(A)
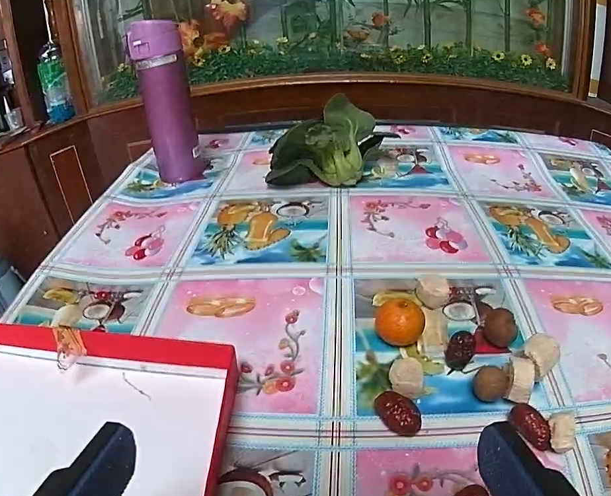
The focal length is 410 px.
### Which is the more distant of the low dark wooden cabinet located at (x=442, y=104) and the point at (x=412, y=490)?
The low dark wooden cabinet located at (x=442, y=104).

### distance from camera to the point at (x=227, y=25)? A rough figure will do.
About 46 in.

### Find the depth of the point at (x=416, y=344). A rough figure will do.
About 10 in.

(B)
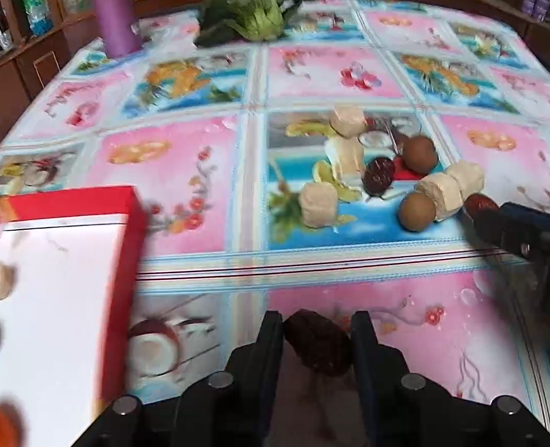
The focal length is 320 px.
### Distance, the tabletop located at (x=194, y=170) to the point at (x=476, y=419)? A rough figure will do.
About 8 in.

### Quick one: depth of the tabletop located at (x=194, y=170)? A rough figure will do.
About 8 in.

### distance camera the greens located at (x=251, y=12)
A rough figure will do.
About 12 in.

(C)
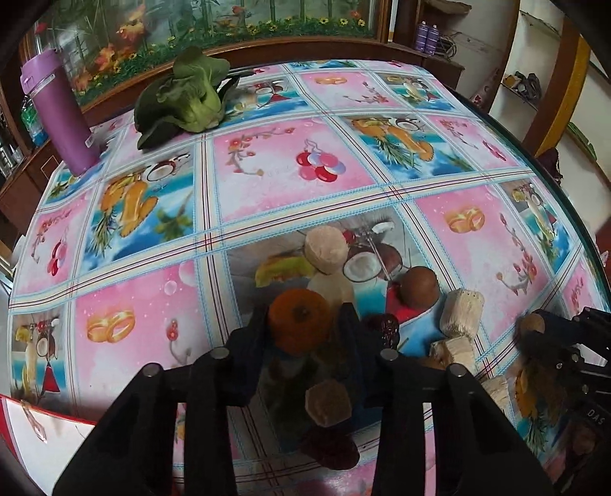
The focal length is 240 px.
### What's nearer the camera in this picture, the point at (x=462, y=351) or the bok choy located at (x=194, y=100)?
The point at (x=462, y=351).

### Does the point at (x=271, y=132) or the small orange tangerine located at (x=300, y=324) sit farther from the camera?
The point at (x=271, y=132).

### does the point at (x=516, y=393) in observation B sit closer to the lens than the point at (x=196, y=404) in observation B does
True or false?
False.

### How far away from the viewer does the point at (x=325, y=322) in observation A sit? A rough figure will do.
About 11 in.

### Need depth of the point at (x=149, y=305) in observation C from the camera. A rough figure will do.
About 5 in.

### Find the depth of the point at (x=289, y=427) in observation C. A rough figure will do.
About 4 in.

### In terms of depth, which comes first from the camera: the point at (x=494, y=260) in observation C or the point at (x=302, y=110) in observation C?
The point at (x=494, y=260) in observation C.

